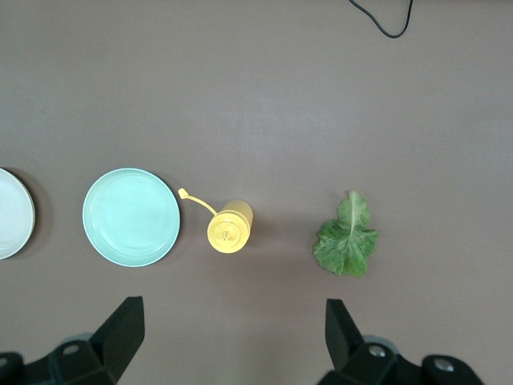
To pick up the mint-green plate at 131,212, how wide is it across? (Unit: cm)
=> The mint-green plate at 131,212: about 19.4cm.
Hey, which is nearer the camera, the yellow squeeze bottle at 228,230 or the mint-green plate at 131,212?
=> The yellow squeeze bottle, it seems.
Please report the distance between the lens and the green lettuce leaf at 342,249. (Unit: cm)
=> It's 60.5cm away.
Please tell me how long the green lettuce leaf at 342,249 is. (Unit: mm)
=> About 159mm, I think.
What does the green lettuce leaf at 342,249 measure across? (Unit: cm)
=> Around 10.6cm, I'd say.
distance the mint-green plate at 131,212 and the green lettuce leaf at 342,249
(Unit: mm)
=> Around 430mm.
